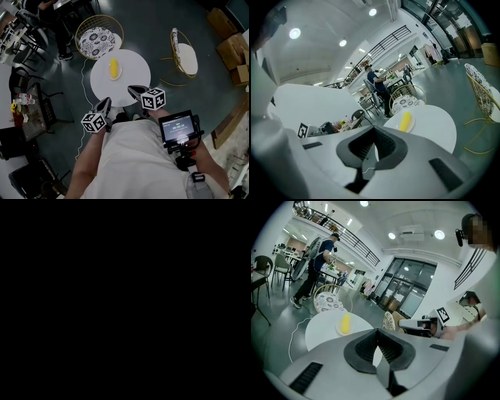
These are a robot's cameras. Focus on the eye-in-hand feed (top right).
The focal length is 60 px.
Question: distance from the corn at (405, 121) to the spot at (347, 91)?
Answer: 4.3 metres

Question: The corn at (405, 121) and the spot at (416, 81): which of them is farther from the lens?
Answer: the spot at (416, 81)

Question: How far is the spot at (402, 49) away from the spot at (340, 58)?
Answer: 5.2 metres

Question: Taking 2 metres as the threshold, is the spot at (395, 101) beyond it from the camera?
Answer: no

Question: Can you tell me which is farther away, the spot at (347, 91) or the spot at (346, 85)?
Answer: the spot at (346, 85)

Question: Taking depth into account, what's the distance between the spot at (416, 81) and the spot at (346, 85)?
Answer: 6.2 metres

Question: Depth reading at the spot at (402, 49)?
Answer: 3.8 metres

Question: the camera and the spot at (340, 58) less than 8 metres apart?
Answer: yes

